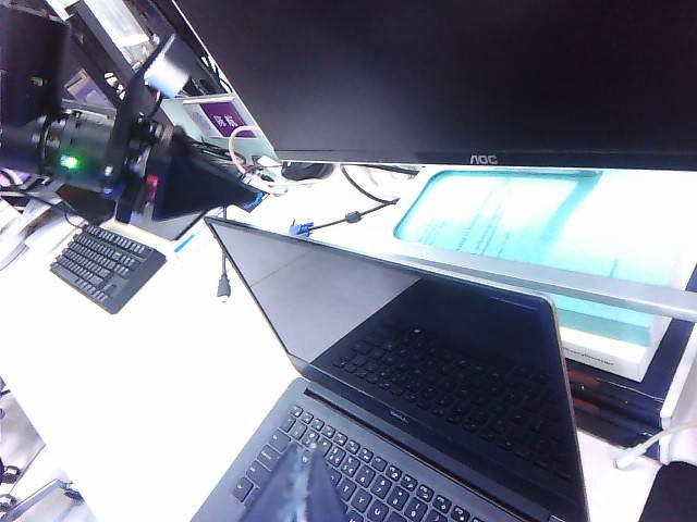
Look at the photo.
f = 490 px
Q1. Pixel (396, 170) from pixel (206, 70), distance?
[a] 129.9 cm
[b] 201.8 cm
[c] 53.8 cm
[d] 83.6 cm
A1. [c] 53.8 cm

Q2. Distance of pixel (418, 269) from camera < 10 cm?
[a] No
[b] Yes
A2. [a] No

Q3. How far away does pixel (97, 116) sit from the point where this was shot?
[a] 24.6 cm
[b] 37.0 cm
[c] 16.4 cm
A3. [b] 37.0 cm

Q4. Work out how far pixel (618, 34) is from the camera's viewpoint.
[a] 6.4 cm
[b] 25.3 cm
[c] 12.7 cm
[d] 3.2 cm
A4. [b] 25.3 cm

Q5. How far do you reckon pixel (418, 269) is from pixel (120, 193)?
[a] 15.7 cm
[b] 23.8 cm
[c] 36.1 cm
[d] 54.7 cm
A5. [b] 23.8 cm

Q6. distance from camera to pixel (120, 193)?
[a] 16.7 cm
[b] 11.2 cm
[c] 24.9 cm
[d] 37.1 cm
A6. [d] 37.1 cm

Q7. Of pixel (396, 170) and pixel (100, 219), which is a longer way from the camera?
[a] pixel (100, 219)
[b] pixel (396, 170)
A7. [a] pixel (100, 219)

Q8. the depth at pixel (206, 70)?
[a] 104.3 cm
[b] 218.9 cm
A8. [a] 104.3 cm

